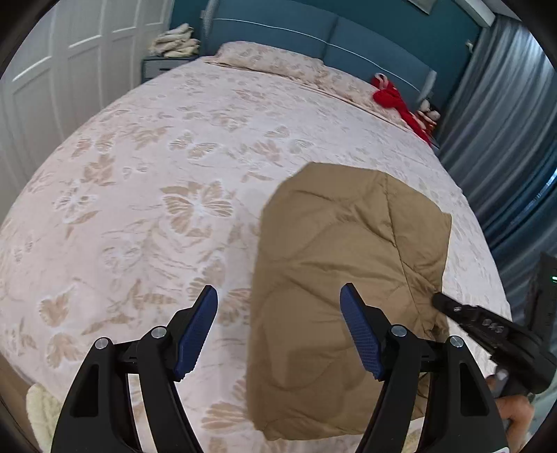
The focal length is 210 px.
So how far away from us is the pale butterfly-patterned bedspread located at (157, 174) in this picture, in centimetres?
Depth: 37.0 cm.
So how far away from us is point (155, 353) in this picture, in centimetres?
Depth: 5.8 cm.
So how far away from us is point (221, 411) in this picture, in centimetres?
Depth: 18.5 cm.
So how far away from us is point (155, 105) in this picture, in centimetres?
Depth: 52.3 cm.
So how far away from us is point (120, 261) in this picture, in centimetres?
Depth: 25.2 cm.
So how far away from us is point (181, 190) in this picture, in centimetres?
Depth: 36.6 cm.
